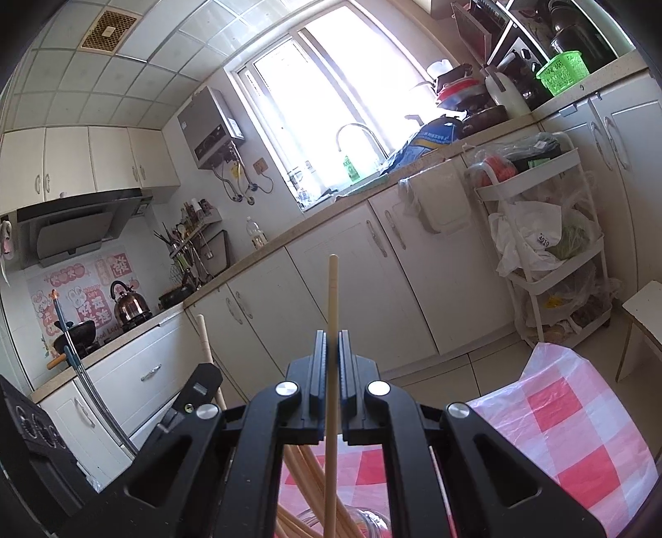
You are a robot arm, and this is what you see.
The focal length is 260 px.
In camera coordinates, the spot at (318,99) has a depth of 1.364 m.
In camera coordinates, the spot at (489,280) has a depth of 0.781 m.
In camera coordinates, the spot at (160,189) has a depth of 1.520 m.
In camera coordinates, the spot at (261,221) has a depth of 1.571 m.
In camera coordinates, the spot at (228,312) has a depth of 1.173 m.
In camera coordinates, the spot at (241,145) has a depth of 1.463 m.
